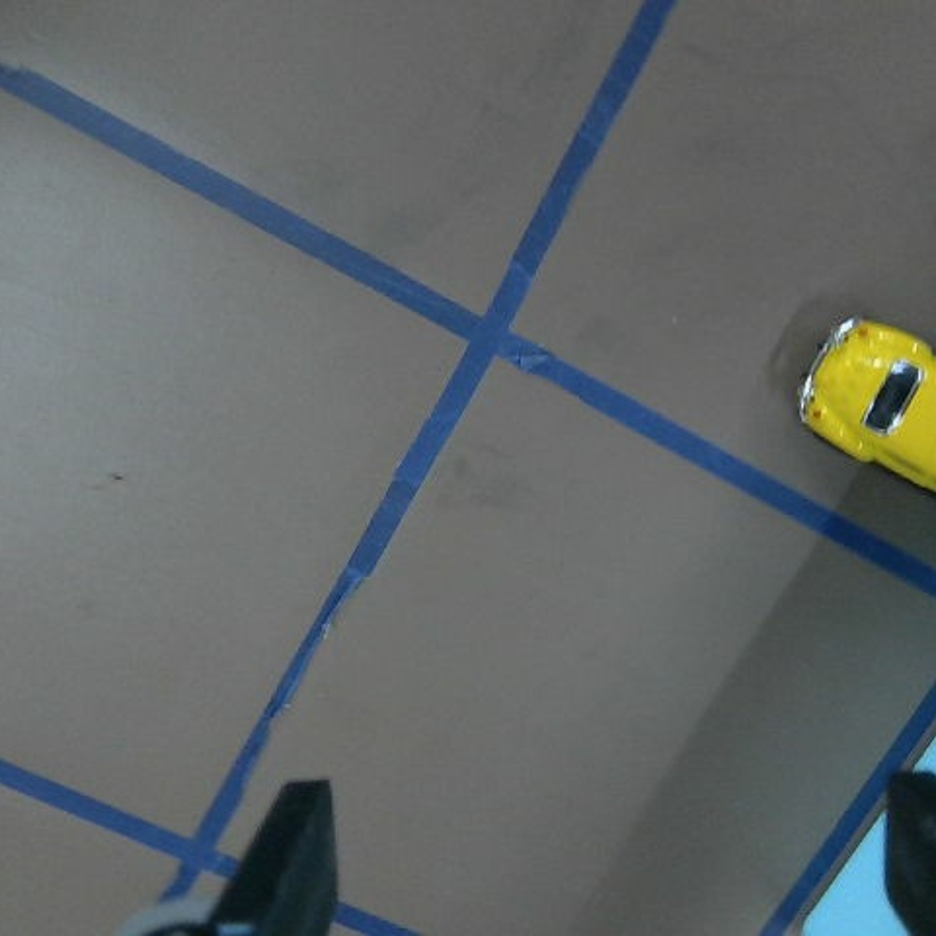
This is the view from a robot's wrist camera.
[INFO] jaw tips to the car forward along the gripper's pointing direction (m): 0.16
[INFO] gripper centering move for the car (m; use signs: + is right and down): (0.11, -0.06)
